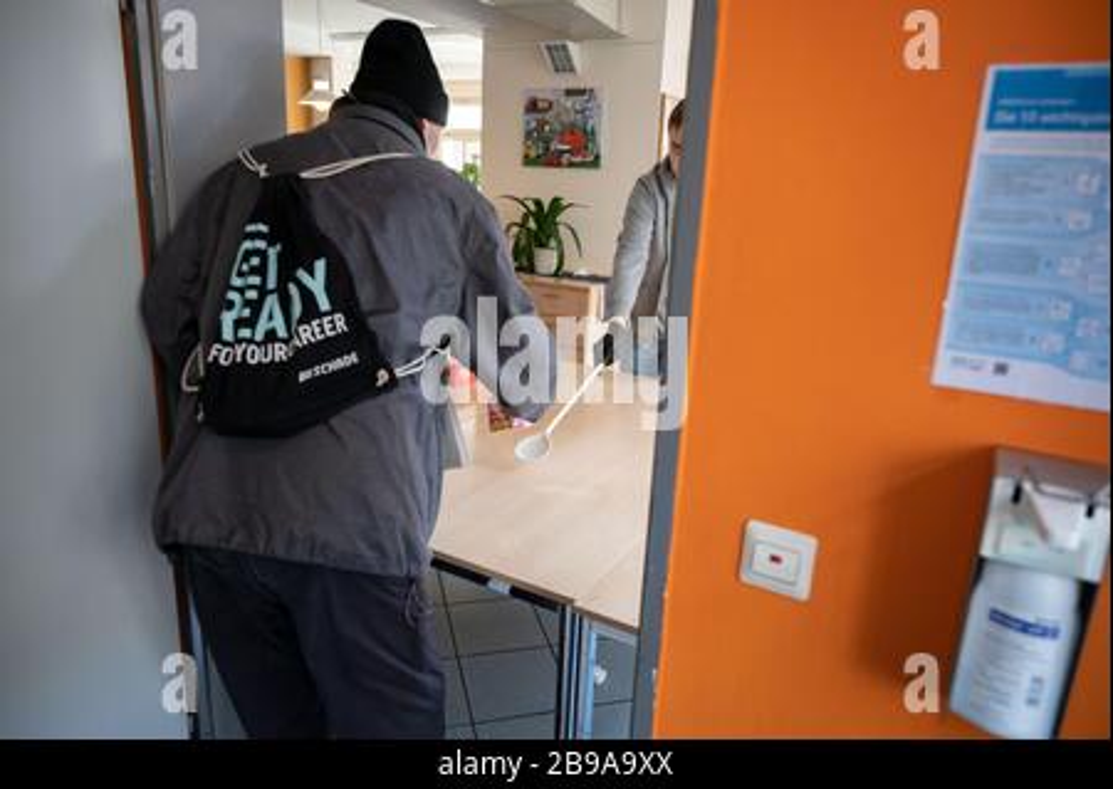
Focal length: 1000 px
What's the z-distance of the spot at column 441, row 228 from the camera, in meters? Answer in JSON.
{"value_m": 1.521}
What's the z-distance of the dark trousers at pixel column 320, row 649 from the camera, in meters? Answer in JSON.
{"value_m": 1.559}
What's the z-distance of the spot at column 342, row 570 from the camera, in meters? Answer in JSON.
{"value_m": 1.504}
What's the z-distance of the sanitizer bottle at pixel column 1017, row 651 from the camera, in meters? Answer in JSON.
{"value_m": 1.001}
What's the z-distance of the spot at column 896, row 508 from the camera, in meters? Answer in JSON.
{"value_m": 1.100}
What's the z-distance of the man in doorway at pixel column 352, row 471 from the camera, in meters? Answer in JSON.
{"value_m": 1.483}
